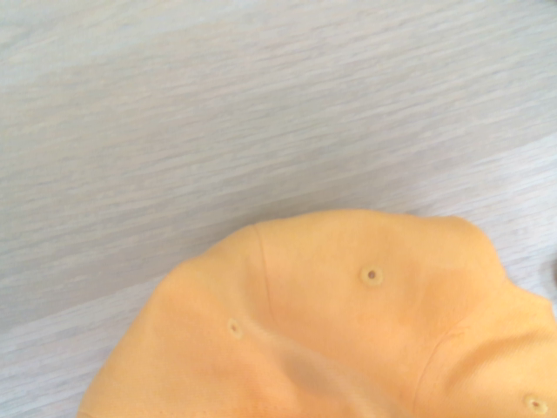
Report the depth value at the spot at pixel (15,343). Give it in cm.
23.8 cm
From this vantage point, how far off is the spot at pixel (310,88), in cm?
24.1 cm
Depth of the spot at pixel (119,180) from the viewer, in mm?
238 mm
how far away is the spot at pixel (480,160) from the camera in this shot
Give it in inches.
9.6 in
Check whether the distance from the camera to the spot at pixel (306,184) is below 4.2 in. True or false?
False
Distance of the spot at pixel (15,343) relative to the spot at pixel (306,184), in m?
0.149 m
